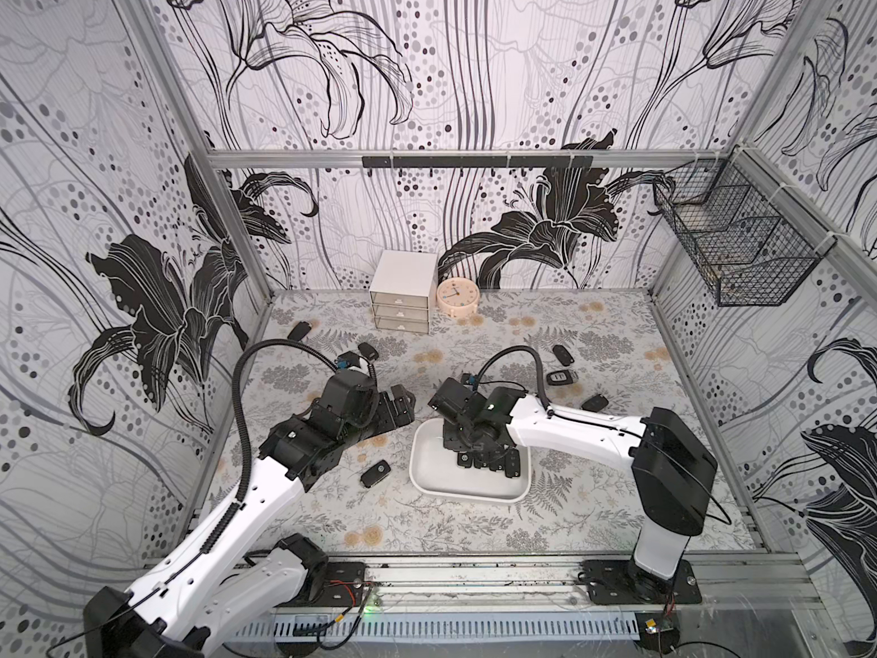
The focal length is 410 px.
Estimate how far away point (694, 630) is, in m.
0.704
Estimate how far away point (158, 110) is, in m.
0.800
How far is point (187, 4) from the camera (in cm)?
72.1
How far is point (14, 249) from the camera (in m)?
0.525
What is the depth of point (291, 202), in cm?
104.0
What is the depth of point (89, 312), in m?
0.645
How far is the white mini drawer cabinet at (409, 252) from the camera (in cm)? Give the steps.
Edge pixels: (382, 249), (436, 254)
True size ≈ 15.2 cm
Size in the image = √((436 - 382)² + (254 - 249)²) = 54 px
Distance = focal length × true size / size in the image = 410 × 15.2 / 54 = 115.4 cm
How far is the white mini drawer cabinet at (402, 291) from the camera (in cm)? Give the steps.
Edge pixels: (398, 332), (406, 250)
True size ≈ 23.0 cm
Size in the image = √((406 - 398)² + (332 - 250)²) = 82 px
Distance = focal length × true size / size in the image = 410 × 23.0 / 82 = 115.0 cm
